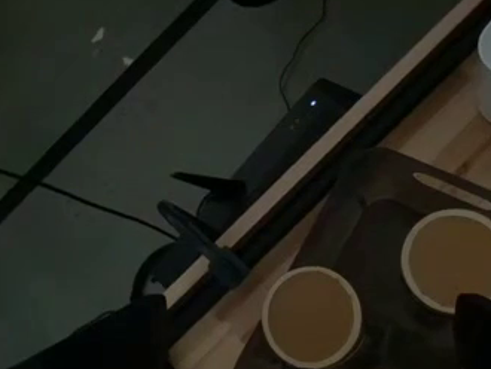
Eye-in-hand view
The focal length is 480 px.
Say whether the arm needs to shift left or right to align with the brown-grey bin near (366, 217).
right
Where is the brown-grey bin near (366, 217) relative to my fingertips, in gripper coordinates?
6.5 cm right, 6.5 cm down, 27.6 cm forward
